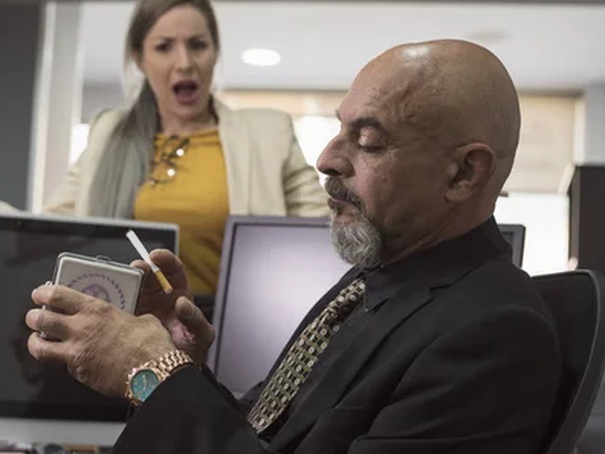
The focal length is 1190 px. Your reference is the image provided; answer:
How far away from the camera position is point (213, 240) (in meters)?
2.29

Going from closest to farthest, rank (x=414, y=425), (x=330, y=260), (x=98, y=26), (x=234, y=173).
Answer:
(x=414, y=425), (x=330, y=260), (x=234, y=173), (x=98, y=26)

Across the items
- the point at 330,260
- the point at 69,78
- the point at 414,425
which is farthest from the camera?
the point at 69,78

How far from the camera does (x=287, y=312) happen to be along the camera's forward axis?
197cm

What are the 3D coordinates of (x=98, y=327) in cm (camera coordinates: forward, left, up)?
(120, 21, -10)

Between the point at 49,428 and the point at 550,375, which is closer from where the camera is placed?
the point at 550,375

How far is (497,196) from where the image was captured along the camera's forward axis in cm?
132

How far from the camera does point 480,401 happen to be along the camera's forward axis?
1106 millimetres

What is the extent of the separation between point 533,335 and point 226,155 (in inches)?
51.1

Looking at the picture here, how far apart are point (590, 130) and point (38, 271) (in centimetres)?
623

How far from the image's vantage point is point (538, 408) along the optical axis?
1.14 m

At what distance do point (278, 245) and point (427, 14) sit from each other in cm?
486

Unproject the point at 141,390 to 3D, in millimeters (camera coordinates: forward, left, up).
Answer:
(1176, 159, -161)

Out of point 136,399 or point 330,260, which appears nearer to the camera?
point 136,399

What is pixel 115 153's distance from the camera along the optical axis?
2372mm

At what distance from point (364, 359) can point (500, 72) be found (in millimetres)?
335

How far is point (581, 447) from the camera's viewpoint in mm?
1879

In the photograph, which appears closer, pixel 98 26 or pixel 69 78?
pixel 69 78

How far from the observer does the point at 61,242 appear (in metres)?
2.02

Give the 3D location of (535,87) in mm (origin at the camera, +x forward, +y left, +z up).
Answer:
(7944, -1552, 926)

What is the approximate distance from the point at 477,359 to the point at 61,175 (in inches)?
190

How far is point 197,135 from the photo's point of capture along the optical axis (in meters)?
2.43

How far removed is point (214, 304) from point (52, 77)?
4011 millimetres
